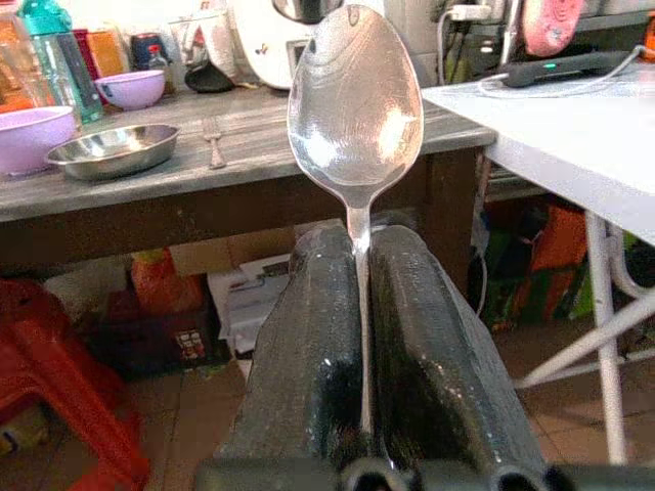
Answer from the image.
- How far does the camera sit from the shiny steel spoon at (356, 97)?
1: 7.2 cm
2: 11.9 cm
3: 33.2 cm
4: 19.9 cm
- 2
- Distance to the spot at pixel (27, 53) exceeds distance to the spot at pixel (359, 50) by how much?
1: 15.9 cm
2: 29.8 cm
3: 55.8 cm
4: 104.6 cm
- 3
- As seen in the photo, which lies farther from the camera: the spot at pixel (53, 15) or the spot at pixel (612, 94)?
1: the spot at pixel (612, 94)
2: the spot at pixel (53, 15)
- 2
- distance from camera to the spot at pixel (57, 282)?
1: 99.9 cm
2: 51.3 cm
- 1
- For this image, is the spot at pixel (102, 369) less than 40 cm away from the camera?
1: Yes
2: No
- 2
